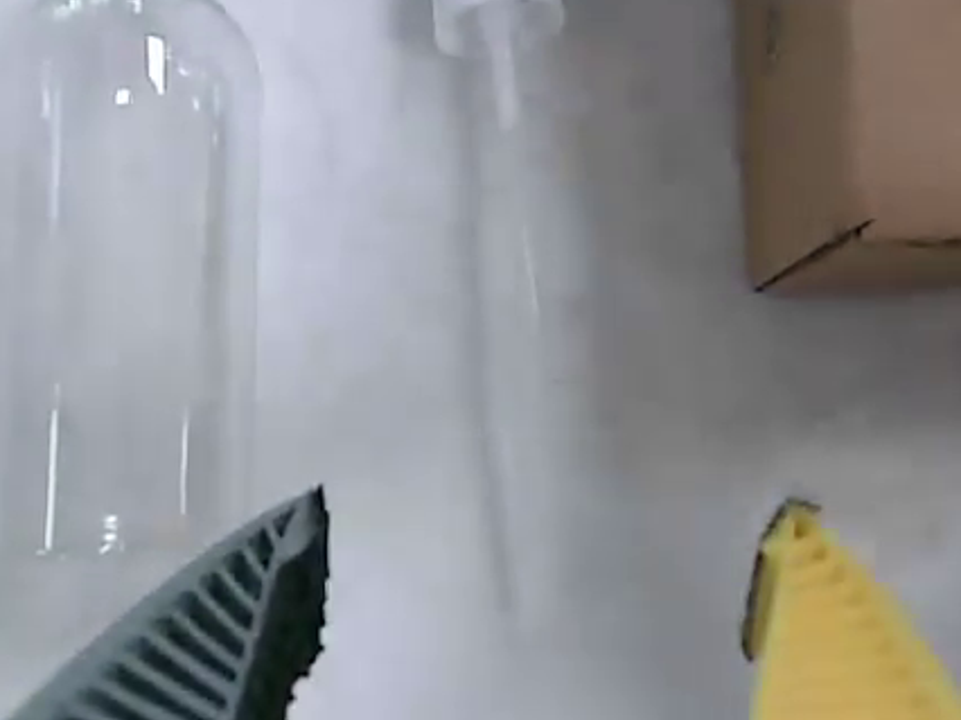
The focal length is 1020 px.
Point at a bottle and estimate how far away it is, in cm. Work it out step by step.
Pixel: (122, 371)
Edge pixels: (10, 216), (253, 228)
Span in the image = √((253 − 10)² + (228 − 216)²) = 243 px
Actual span ≈ 4.6 cm
Depth = focal length × actual span / span in the image = 1020 × 4.6 / 243 = 19.3 cm
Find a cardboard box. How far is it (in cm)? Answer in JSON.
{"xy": [935, 66], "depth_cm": 17.4}
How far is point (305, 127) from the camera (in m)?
0.187
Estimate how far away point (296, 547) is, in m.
0.117
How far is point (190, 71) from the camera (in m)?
0.190
